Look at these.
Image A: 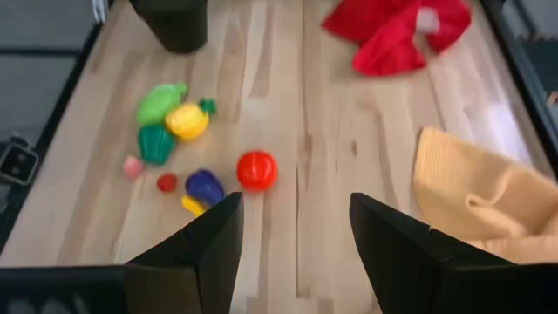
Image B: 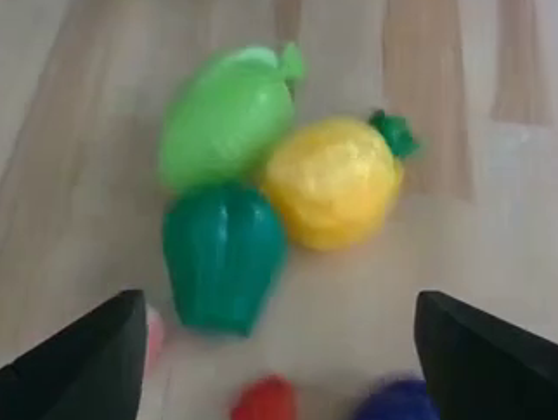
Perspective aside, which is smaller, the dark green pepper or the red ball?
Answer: red ball
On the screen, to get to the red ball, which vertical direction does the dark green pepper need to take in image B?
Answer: down
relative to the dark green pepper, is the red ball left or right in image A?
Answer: right
